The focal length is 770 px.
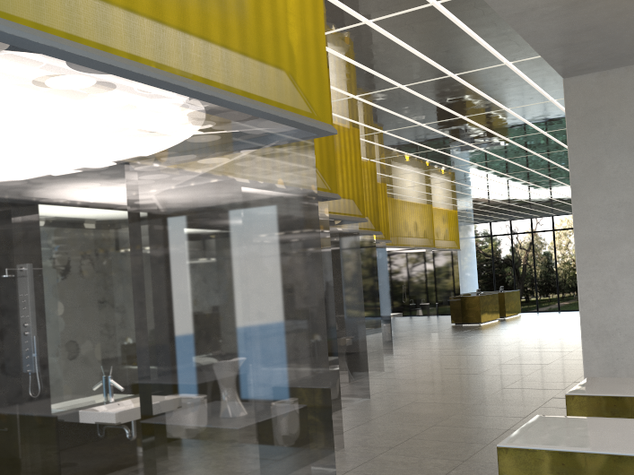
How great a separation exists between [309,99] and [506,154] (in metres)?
17.5

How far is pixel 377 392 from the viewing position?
17882 millimetres

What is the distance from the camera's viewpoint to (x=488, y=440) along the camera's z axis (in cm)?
1232

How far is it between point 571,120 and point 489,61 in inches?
64.0

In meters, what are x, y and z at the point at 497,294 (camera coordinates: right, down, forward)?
(9.60, 3.20, 44.68)

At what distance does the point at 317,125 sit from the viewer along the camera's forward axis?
21.6ft

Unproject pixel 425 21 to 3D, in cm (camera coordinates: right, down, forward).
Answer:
(136, -280, 1069)

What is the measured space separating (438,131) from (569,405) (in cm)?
1058

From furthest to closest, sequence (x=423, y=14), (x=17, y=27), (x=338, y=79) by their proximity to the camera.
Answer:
(x=338, y=79)
(x=423, y=14)
(x=17, y=27)

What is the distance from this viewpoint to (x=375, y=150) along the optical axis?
67.0 feet

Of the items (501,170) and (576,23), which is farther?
(501,170)

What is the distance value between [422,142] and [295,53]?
13735 mm

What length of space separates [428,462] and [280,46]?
6.83m

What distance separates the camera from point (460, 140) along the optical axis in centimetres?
2038

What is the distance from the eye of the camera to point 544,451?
6.40 meters

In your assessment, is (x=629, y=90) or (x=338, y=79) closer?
(x=629, y=90)

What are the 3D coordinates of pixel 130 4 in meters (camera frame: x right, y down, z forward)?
(-1.10, -1.39, 4.52)

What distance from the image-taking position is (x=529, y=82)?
48.8 feet

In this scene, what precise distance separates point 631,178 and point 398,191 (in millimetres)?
18425

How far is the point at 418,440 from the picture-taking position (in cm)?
1244

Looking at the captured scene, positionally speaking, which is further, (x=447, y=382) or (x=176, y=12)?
(x=447, y=382)

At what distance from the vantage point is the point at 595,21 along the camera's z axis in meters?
9.74

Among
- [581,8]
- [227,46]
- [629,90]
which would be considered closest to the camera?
[227,46]
